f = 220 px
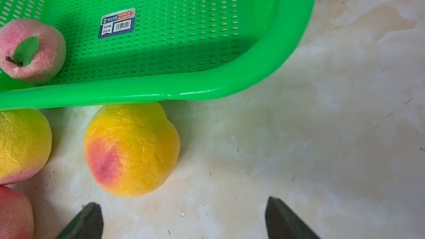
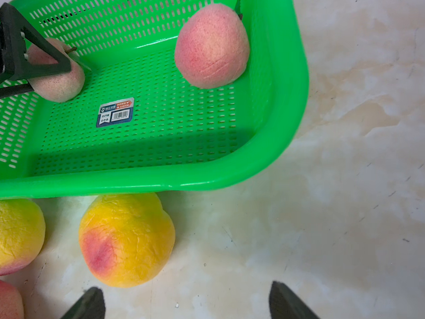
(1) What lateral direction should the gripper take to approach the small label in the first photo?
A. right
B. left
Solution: B
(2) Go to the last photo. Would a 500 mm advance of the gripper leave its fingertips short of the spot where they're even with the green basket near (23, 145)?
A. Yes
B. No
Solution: B
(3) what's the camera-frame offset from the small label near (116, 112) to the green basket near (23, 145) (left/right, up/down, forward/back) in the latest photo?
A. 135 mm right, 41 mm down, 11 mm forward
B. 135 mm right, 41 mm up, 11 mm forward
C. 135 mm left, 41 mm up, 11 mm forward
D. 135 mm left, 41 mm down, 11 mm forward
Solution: D
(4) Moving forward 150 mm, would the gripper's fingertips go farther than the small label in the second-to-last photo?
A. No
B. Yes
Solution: A
